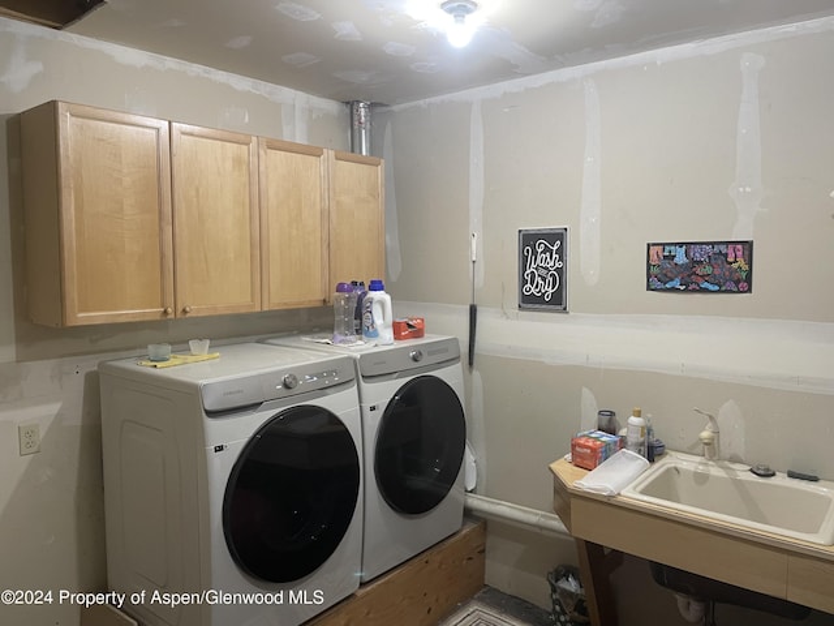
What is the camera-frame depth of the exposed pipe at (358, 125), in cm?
312.1
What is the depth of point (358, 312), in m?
2.703
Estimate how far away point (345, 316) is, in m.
2.703
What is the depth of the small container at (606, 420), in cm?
245.1
